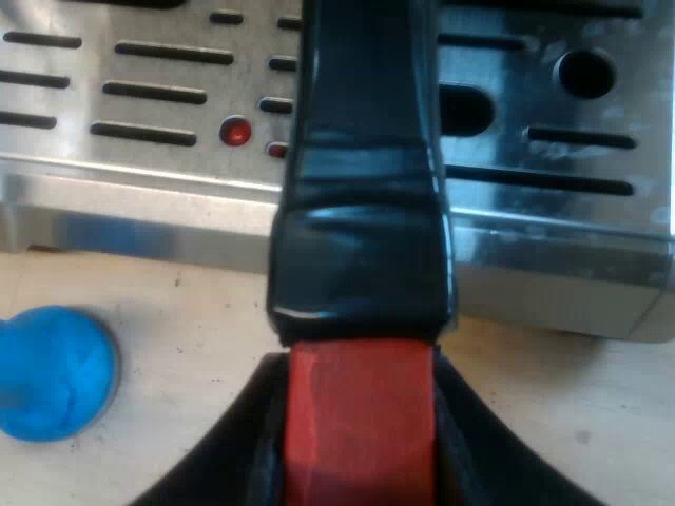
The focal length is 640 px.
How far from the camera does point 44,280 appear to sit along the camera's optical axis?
0.261m

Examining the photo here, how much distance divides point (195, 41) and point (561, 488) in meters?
0.192

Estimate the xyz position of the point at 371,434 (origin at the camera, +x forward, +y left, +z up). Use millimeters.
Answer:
(87, -3, -23)

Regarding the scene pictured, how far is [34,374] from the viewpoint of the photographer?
8.18 inches

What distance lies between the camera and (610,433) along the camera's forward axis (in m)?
0.231

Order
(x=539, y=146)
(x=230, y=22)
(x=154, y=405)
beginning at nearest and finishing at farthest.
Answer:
(x=539, y=146)
(x=230, y=22)
(x=154, y=405)

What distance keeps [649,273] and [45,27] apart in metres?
0.212

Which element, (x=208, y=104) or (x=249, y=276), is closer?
(x=208, y=104)

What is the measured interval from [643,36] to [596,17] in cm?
1.6

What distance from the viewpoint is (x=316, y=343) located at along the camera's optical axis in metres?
0.090

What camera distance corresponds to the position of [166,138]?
209 mm

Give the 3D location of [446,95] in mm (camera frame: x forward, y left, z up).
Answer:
(208, -32, 55)

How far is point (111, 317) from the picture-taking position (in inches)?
10.05

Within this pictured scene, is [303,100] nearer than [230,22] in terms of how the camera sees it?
Yes

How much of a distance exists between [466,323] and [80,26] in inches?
6.81

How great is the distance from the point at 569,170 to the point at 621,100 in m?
0.029

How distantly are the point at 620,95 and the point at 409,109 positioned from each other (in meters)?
0.127

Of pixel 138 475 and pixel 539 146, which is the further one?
pixel 138 475

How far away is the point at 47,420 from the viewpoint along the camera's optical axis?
0.715ft

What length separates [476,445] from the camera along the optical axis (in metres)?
0.081

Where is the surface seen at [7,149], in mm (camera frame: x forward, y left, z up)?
(215, 112, 38)

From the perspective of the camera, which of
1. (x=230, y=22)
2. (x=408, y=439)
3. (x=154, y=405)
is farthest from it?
(x=154, y=405)

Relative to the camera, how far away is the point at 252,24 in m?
0.218
